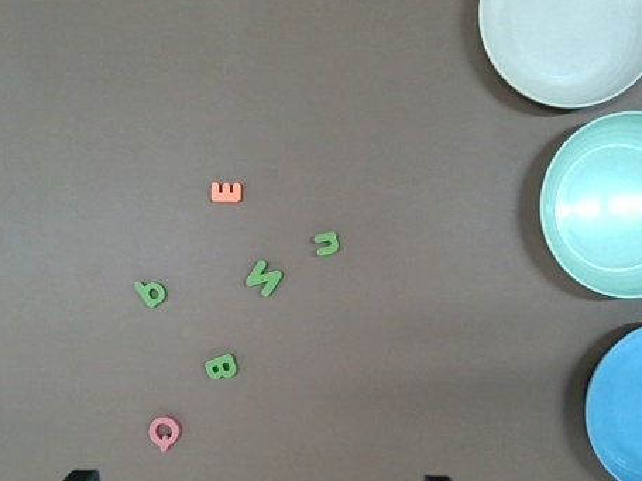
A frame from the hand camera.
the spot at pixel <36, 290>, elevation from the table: 0 cm
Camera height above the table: 60 cm
